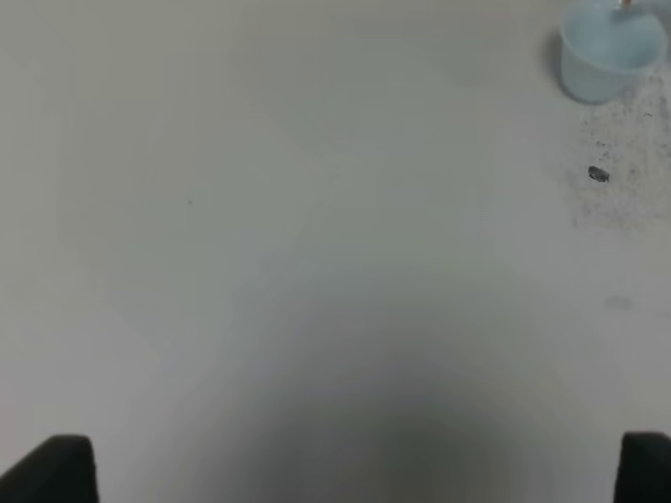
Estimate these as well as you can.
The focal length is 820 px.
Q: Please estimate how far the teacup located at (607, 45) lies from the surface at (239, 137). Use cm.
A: 21.8 cm
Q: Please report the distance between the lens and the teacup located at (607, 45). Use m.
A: 0.477 m
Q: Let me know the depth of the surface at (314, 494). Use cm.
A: 34.5 cm
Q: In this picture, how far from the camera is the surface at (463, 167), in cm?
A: 44.7 cm
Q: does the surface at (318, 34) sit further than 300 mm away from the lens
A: yes
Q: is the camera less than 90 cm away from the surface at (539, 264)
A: yes
